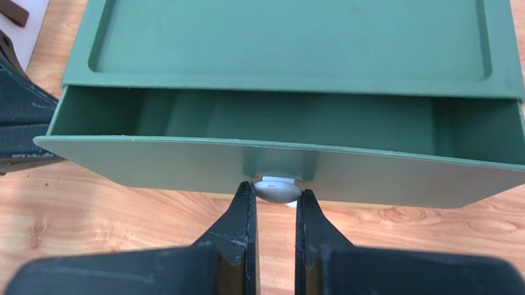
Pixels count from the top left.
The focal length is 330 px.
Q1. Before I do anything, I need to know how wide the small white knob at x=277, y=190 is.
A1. Roughly 1.0 centimetres.

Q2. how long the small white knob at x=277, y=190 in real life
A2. Roughly 1.9 centimetres.

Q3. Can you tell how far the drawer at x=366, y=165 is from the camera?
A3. Roughly 11.0 centimetres.

